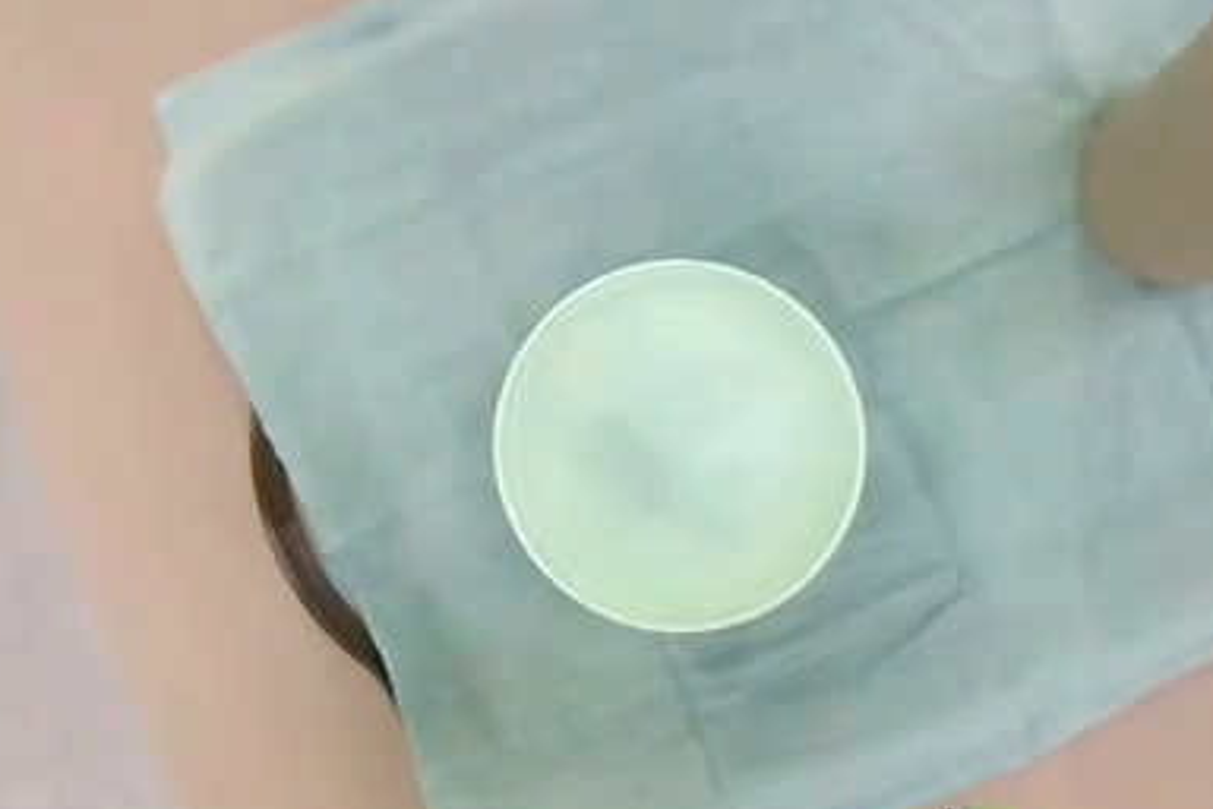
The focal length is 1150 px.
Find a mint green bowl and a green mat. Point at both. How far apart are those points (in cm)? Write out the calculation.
Mint green bowl: pixel (677, 440), depth ~ 39.3 cm
Green mat: pixel (1012, 169), depth ~ 38.1 cm
Difference across the image ~ 15.0 cm
Depth difference = 39.3 - 38.1 = 1.2 cm
Straight-line distance = sqrt(difference across the image**2 + depth difference**2) = sqrt(15.0**2 + 1.2**2) = 15.0 cm
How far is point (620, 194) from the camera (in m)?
0.389
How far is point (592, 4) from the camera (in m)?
0.370
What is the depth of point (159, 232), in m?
0.403
